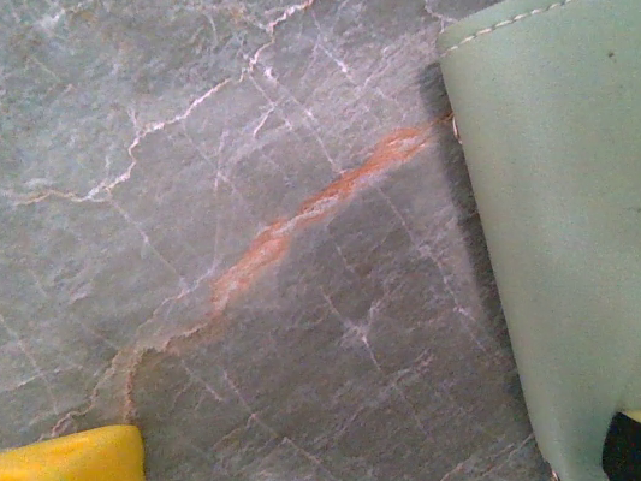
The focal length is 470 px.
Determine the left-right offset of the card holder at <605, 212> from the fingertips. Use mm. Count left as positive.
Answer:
-39
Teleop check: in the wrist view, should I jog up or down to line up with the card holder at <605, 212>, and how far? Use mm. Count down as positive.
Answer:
-45
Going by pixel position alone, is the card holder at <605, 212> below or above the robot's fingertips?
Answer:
above
